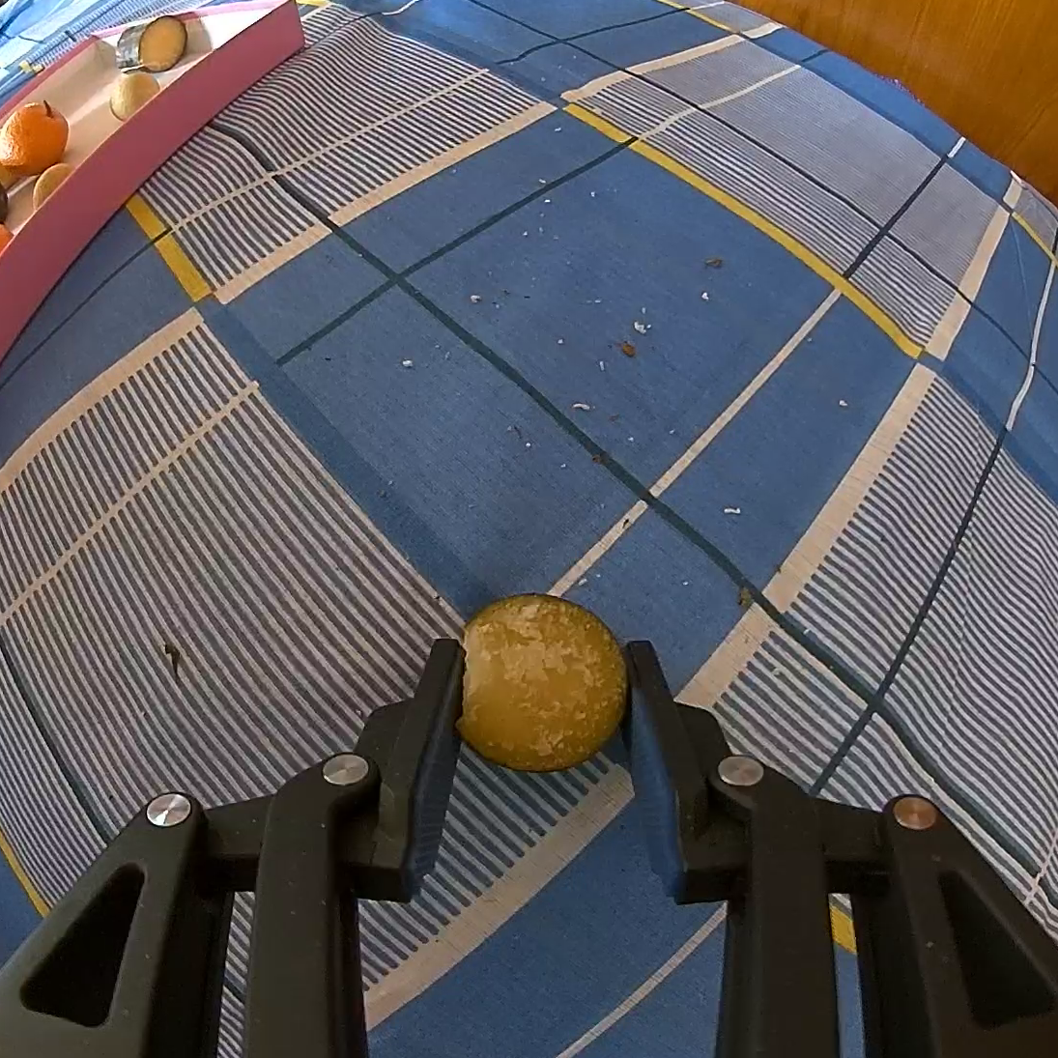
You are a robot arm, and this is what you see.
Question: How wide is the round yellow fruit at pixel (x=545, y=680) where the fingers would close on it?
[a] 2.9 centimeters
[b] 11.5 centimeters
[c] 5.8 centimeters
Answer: a

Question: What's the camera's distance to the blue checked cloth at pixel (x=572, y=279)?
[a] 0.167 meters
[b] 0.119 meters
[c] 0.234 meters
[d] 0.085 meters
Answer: a

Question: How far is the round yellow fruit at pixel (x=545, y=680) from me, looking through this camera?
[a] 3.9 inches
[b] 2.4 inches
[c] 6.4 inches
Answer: a

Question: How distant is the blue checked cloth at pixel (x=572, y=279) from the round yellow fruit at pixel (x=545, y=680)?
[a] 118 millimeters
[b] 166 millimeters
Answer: a

